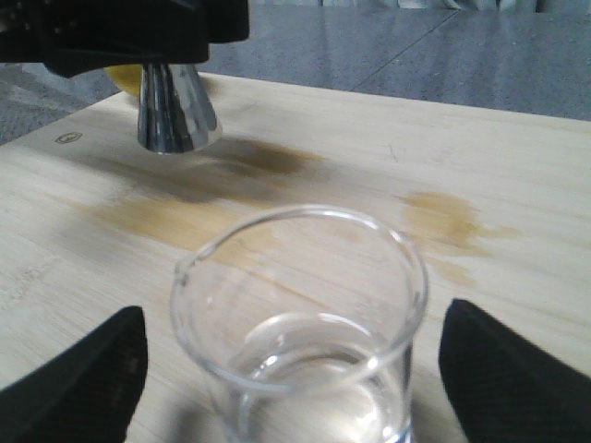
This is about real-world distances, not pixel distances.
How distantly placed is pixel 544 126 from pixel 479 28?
0.954ft

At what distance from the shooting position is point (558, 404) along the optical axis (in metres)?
0.07

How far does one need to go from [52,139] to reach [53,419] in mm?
291

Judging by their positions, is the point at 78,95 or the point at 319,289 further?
the point at 78,95

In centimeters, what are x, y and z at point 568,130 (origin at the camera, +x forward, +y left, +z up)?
(25.0, -14.8, 4.5)

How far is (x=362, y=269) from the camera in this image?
0.17 m

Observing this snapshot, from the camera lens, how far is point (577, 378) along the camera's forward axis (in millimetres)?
78

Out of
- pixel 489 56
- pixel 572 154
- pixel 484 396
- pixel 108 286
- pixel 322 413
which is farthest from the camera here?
pixel 489 56

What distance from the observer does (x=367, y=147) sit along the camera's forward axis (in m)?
0.26

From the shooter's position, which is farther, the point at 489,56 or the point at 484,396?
the point at 489,56

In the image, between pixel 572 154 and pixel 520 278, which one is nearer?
pixel 520 278

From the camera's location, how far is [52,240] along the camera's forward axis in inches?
8.56

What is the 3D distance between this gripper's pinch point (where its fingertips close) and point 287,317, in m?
0.04

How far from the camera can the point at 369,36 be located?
1.689 ft

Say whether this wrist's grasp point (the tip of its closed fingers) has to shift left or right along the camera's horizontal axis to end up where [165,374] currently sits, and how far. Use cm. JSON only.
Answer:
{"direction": "left", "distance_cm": 4.3}

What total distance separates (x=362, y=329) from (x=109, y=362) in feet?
0.28

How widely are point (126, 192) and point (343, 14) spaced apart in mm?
471

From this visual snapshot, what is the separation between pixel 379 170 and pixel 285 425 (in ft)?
0.48

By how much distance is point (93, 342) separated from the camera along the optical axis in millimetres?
93

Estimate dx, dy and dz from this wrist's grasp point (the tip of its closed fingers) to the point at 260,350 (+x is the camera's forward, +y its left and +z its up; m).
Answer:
(0.030, 0.013, -0.013)

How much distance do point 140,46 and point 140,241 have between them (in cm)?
8.4

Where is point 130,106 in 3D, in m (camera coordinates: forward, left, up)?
(0.353, 0.130, 0.082)

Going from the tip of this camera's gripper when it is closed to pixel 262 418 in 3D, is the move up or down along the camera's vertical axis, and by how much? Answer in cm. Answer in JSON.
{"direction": "down", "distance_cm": 2.6}

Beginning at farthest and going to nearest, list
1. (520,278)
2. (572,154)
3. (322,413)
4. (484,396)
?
1. (572,154)
2. (520,278)
3. (322,413)
4. (484,396)

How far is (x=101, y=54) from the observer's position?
18.5cm

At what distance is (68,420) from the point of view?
77 millimetres

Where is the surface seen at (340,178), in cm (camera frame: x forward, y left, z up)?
(23.4, -2.1, 1.7)
